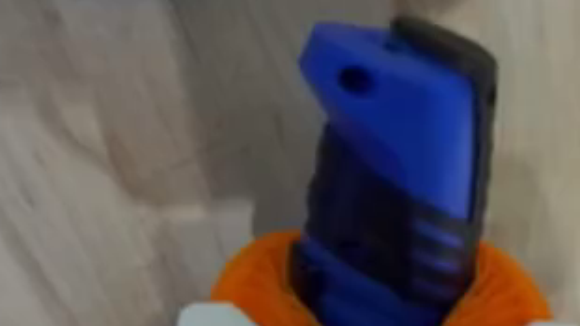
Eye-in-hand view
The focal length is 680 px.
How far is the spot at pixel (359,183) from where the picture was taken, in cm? 16.0 cm
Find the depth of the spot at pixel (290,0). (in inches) 8.2 in
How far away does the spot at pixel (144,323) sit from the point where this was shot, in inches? 9.5 in
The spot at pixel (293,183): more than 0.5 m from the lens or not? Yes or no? no
